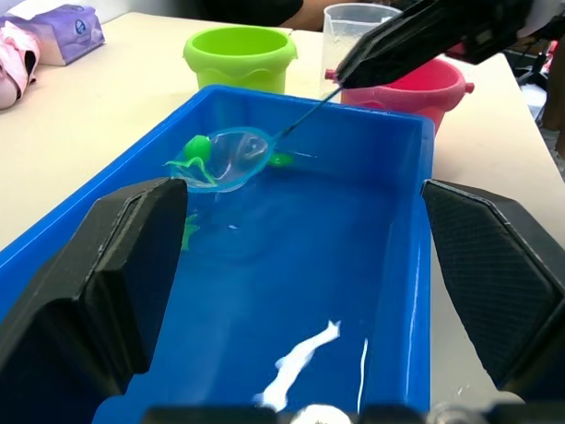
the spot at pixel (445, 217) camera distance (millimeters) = 88
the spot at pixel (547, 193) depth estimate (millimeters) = 355
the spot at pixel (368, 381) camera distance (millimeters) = 191
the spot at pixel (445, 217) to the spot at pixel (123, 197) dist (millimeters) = 73
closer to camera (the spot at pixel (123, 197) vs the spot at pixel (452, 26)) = spot at pixel (123, 197)
